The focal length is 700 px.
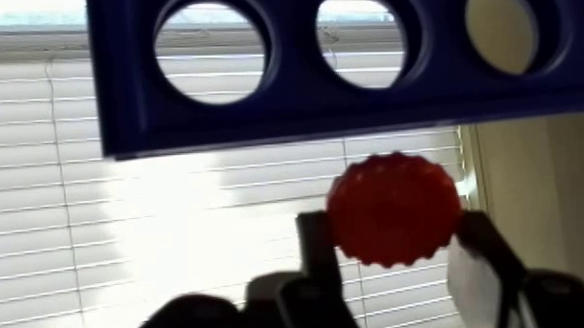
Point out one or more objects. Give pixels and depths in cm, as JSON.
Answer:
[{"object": "red disc", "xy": [394, 211], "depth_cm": 15.4}]

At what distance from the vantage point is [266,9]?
159mm

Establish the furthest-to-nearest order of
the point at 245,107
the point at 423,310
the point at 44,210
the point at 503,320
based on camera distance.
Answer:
the point at 423,310, the point at 44,210, the point at 245,107, the point at 503,320

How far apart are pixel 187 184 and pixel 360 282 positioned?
9.39 inches

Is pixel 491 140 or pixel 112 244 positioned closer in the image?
pixel 112 244

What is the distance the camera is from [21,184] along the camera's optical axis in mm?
682

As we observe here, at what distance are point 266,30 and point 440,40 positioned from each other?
4.1 cm

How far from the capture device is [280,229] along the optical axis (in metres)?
0.806

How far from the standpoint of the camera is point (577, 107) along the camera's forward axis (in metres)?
0.174

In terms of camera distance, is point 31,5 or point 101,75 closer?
point 101,75

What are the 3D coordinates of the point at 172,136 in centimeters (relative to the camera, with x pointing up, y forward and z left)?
(0.6, 15.2, 2.6)

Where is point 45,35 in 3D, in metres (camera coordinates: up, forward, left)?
(0.131, 0.709, 0.252)

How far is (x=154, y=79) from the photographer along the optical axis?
5.95 inches

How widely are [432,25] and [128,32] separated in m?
0.070

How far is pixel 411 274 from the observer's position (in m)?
0.859

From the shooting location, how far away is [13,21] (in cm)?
72.0

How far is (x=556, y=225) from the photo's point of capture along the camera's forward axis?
90.4 centimetres

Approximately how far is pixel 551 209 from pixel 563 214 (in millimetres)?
20
